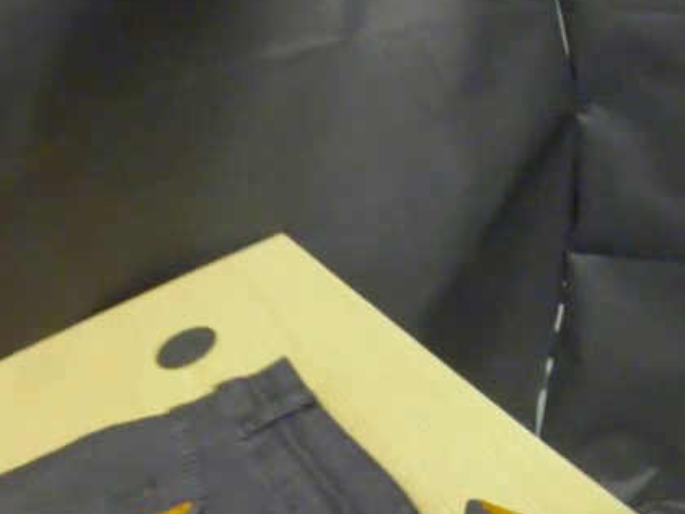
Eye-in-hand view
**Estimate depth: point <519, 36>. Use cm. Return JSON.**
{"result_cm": 49.2}

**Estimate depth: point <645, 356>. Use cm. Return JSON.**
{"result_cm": 59.4}

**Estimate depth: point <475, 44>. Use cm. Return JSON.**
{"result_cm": 48.5}

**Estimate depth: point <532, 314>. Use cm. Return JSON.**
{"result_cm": 64.5}

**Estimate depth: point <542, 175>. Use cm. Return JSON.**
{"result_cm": 55.0}

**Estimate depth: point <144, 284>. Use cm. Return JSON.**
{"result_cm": 49.1}

